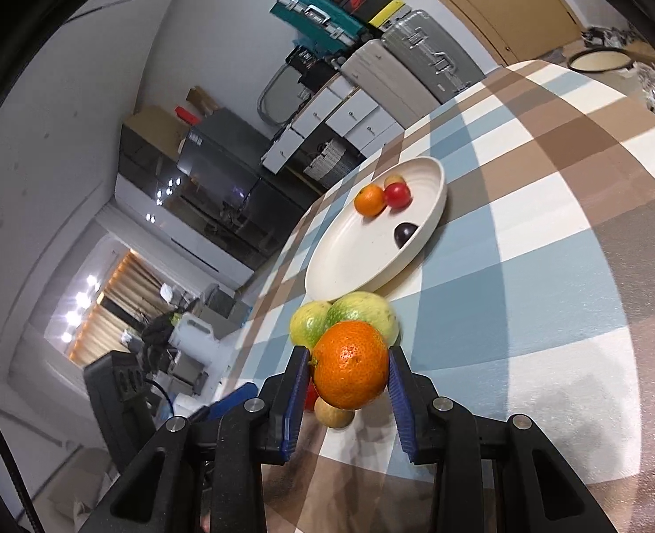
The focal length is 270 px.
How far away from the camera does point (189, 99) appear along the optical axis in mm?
2078

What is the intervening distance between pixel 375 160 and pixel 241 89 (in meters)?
2.211

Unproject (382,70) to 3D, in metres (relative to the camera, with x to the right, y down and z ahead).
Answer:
(0.294, -1.170, 1.266)

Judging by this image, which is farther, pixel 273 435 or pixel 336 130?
pixel 336 130

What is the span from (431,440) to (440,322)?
109 millimetres

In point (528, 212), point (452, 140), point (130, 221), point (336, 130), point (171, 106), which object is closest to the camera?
point (528, 212)

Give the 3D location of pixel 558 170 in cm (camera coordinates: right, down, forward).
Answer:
(16.8, -7.7, 13.5)

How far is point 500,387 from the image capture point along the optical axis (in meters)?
0.100

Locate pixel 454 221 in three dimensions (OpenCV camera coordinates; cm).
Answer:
(10.6, -4.0, 20.7)

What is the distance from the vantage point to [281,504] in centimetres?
15.2

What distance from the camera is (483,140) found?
0.241 meters

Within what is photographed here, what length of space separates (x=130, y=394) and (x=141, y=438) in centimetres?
3.9

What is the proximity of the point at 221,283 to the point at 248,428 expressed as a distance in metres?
3.853

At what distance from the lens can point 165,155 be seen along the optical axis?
7.213 feet

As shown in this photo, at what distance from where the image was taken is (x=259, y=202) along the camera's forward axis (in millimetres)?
2297

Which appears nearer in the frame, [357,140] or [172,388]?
[172,388]

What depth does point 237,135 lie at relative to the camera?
2.096 metres

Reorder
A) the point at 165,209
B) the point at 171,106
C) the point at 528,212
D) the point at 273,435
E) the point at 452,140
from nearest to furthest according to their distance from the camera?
the point at 273,435 → the point at 528,212 → the point at 452,140 → the point at 171,106 → the point at 165,209

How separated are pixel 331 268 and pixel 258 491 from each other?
0.293 meters

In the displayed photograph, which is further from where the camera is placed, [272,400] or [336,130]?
[336,130]

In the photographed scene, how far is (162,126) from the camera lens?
2174mm

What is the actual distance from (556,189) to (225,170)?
2363 mm

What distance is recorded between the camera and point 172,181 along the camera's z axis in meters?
2.443
